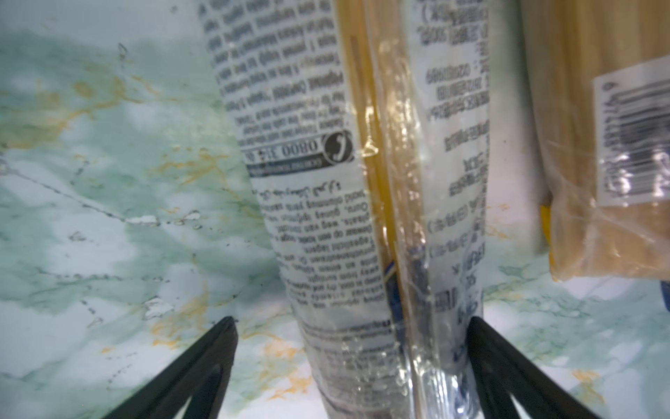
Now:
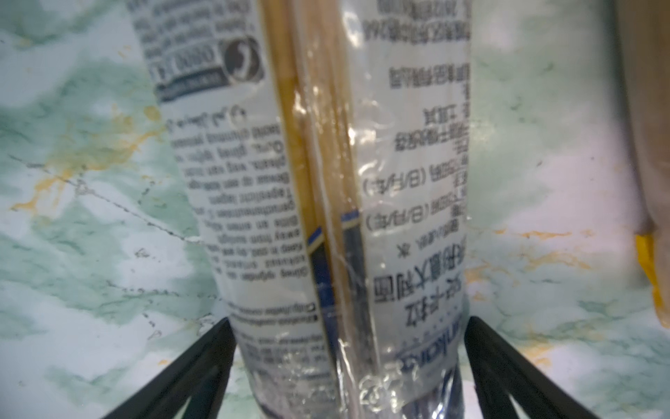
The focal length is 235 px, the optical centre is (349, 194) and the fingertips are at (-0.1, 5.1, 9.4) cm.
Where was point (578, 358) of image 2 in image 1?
[501, 316]
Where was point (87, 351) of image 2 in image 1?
[16, 345]
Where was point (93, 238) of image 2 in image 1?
[18, 222]
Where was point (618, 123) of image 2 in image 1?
[523, 112]
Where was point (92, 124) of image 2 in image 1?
[13, 99]
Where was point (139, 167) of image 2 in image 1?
[70, 146]
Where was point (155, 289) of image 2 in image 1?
[94, 274]
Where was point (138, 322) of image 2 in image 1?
[75, 310]
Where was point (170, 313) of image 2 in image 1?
[112, 298]
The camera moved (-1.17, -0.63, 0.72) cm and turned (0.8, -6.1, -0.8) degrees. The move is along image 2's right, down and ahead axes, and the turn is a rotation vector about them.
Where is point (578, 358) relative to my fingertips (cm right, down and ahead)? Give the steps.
Same point in image 1: (501, 316)
Lens distortion: small
Corrected for the turn = (501, 316) rotated by (-0.8, 6.1, 0.8) degrees = (539, 333)
Parallax in x = 539 - 578 = -39 px
Pixels from centre = 539 - 349 = 190 px
Depth = (focal length · move right - pixels from centre · move ahead) / parallax = (235 · (-1.17) - 190 · 0.72) / (-39) = (-274.95 - 136.8) / (-39) = -411.75 / (-39) = 10.6 cm
Right of the camera ≈ 10.3 cm
Down from the camera ≈ 7.0 cm
From the fingertips = (right, down, depth) - fingertips = (10.3, 7.0, 10.6) - (-0.1, 5.1, 9.4) = (10.4, 1.9, 1.2) cm
Between the fingers? no
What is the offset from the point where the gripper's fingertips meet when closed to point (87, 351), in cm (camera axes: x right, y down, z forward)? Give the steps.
Same point in image 1: (16, 345)
Lens distortion: small
Corrected for the turn = (16, 345) rotated by (-0.8, 6.1, 0.8) degrees = (78, 326)
Parallax in y = 326 - 351 = -25 px
Pixels from centre = 326 - 194 = 132 px
Depth = (focal length · move down - pixels from centre · move ahead) / parallax = (235 · (-0.63) - 132 · 0.72) / (-25) = (-148.05 - 95.04) / (-25) = -243.09 / (-25) = 9.7 cm
Right of the camera ≈ -10.9 cm
Down from the camera ≈ 6.1 cm
From the fingertips = (right, down, depth) - fingertips = (-10.9, 6.1, 9.7) - (-0.1, 5.1, 9.4) = (-10.8, 1.0, 0.3) cm
Between the fingers? no
